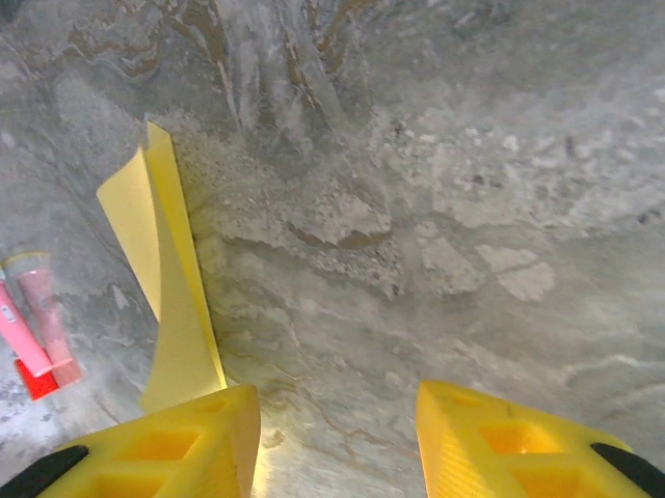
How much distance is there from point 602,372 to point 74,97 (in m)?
0.256

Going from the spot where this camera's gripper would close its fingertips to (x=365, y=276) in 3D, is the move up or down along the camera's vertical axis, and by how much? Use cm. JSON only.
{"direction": "up", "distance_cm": 2.7}

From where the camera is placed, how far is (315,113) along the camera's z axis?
0.112 m

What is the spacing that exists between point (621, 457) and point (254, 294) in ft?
0.415

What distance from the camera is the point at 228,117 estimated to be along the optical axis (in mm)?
137

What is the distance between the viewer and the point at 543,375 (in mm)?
93

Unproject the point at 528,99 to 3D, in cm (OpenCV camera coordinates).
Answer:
(3.7, -2.9, 7.7)

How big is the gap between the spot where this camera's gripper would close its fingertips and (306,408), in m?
0.076

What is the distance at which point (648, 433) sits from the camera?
8.2 centimetres

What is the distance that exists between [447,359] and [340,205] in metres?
0.052

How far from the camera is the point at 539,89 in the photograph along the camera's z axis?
0.075m

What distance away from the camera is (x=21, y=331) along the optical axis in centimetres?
51.4

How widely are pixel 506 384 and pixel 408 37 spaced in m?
0.085

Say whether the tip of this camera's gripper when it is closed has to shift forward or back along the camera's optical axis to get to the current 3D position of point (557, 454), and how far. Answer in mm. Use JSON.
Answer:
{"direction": "back", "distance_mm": 33}

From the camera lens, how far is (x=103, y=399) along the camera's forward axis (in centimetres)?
40.0

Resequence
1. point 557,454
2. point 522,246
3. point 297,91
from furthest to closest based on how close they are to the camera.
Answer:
point 297,91 → point 522,246 → point 557,454

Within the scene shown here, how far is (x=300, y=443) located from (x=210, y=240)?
0.096 meters

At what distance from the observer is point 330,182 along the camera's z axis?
0.381ft

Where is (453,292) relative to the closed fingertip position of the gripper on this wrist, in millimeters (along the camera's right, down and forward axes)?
(29, -25, 8)

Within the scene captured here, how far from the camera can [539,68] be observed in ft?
0.244

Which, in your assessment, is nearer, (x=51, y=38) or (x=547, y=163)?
(x=547, y=163)

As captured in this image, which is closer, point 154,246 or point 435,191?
point 435,191

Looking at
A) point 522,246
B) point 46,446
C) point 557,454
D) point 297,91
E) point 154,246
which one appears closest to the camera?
point 557,454

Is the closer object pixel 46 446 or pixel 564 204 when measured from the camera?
pixel 564 204

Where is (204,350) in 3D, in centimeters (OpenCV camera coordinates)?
(-6.3, 4.9, 19.8)

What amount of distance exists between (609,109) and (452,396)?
6.0 cm

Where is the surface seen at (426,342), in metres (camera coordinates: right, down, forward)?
(0.026, 0.026, 0.112)
